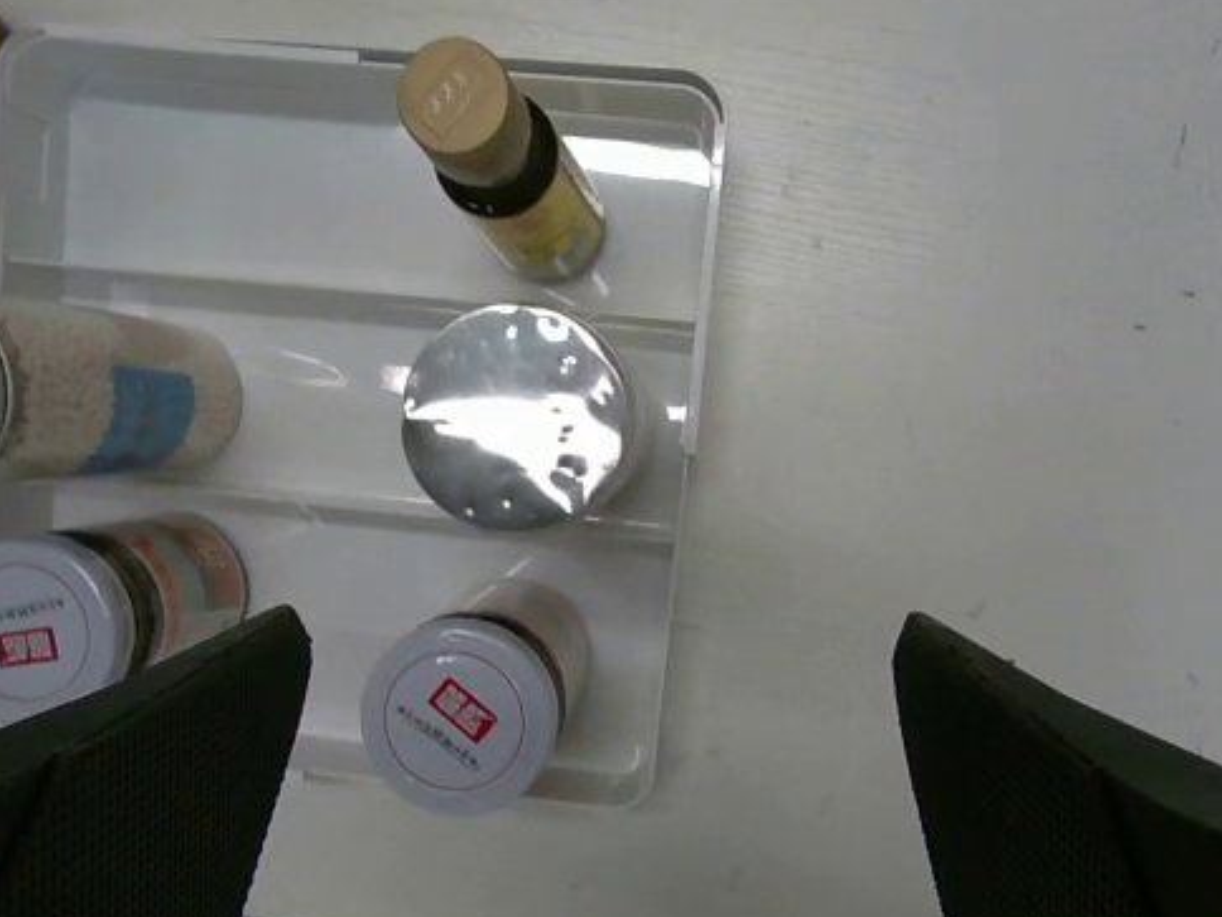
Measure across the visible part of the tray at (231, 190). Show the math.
Actual size ≈ 28.2 cm
Edges: (311, 774), (363, 51)
Size in the image = √((363 − 311)² + (774 − 51)²) = 725 px
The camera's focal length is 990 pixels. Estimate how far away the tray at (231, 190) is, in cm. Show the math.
Depth = focal length × actual size / size in the image = 990 × 28.2 / 725 = 38.5 cm
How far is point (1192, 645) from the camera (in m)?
0.383
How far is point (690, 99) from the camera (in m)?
0.350
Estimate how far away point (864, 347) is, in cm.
38.5
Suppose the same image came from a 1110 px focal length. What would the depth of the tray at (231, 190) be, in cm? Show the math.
Depth = focal length × actual size / size in the image = 1110 × 28.2 / 725 = 43.2 cm
